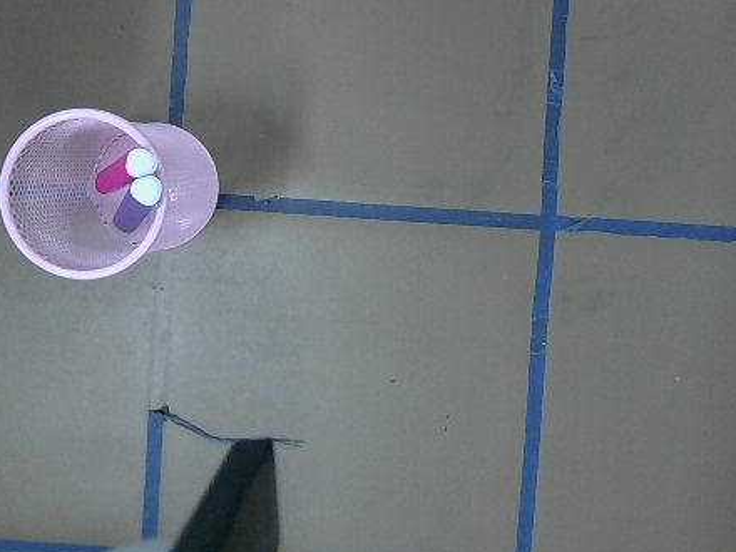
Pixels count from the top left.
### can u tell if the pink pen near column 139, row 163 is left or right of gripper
left

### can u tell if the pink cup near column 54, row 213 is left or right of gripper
left

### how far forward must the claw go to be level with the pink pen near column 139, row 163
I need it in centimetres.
24 centimetres

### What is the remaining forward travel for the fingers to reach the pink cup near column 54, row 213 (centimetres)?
29 centimetres

